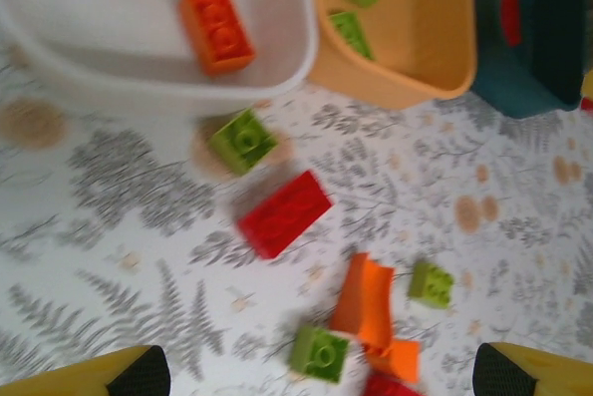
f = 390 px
If this photo were printed as a transparency, would the green lego near (431, 286) appear on the left or right when viewed face-down?
Answer: left
To shrink the gap between the square green brick near (320, 351) and the green lego near (431, 286), which way in the picture should the square green brick near (320, 351) be slid, right or left?
Answer: right
Would the green lego near (431, 286) have a smaller row number than the square green brick near (320, 351) in an image array where row 0 is the top?
Answer: yes
If this picture were rotated 90 degrees clockwise, which of the green lego near (431, 286) or the square green brick near (320, 351) would be further left?
Answer: the square green brick
Would the orange tub near (420, 29) be cut away before the middle if you cropped the photo bit by bit from its right side?
Answer: yes
